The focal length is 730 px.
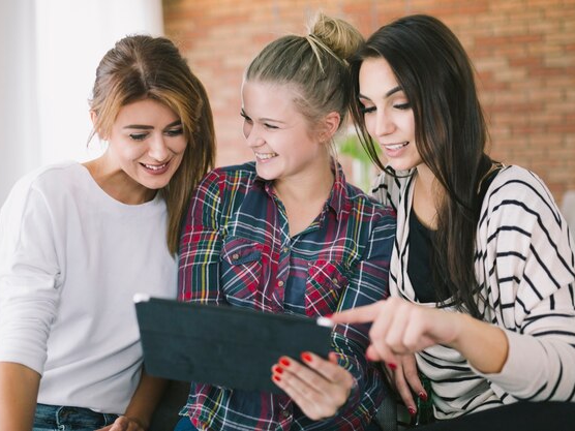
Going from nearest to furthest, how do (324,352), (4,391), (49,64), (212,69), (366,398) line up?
(324,352), (4,391), (366,398), (49,64), (212,69)

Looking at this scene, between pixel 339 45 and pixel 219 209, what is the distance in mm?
468

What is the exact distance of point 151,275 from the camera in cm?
160

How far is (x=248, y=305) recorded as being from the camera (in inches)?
60.3

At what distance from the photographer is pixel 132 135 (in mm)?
1540

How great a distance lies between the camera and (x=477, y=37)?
17.6 feet

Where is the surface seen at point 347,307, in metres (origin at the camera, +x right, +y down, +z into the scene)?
(0.13, 0.19, 1.52)

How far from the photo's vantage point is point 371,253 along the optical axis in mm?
1585

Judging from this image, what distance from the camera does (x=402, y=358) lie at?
153 cm

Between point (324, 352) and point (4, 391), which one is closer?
point (324, 352)

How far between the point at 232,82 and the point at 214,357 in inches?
190

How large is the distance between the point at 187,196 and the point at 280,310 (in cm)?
35

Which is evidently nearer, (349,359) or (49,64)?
(349,359)

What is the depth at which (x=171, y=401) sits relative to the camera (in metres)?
1.73

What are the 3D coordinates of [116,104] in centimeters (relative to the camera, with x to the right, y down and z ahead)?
(-36, -23, 151)

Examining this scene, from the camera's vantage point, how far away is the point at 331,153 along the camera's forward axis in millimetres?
1761

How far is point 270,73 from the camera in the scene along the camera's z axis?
1.63 m

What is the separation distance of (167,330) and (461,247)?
62cm

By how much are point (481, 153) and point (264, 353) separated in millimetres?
645

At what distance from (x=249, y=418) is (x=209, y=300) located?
258mm

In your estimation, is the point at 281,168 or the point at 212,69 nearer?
the point at 281,168

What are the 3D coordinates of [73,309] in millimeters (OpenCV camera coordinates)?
(-444, 196, 1506)

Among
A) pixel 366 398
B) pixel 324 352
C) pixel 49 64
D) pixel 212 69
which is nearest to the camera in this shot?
pixel 324 352
